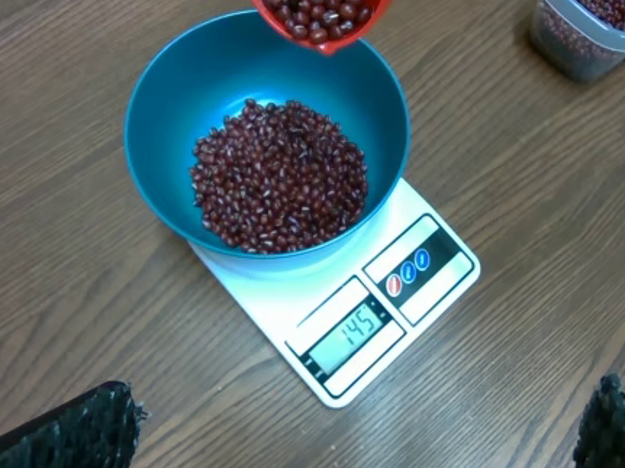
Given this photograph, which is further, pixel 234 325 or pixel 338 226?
pixel 234 325

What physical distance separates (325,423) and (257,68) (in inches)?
9.98

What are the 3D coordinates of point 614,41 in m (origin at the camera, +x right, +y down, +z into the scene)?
(0.232, -0.149, 0.339)

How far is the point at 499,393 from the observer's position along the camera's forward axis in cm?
32.3

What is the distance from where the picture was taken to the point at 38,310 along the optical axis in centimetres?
35.6

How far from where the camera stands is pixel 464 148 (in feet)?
1.28

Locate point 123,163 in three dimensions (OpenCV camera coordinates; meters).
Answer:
(-0.148, -0.056, 0.394)

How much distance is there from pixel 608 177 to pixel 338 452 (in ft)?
1.03

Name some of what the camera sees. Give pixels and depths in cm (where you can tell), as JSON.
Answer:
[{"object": "scale", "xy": [402, 307], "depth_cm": 32.9}, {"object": "clear plastic tub", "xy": [619, 18]}]

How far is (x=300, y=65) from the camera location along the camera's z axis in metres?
0.34

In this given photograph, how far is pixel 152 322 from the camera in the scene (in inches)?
13.76

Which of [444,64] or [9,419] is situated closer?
[9,419]

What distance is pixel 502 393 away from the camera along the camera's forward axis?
12.71 inches

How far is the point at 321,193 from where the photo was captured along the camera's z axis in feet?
1.03

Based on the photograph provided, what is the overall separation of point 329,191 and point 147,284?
6.03 inches

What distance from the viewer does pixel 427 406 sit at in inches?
12.68

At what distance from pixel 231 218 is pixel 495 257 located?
0.661 feet

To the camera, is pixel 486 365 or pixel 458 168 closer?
pixel 486 365
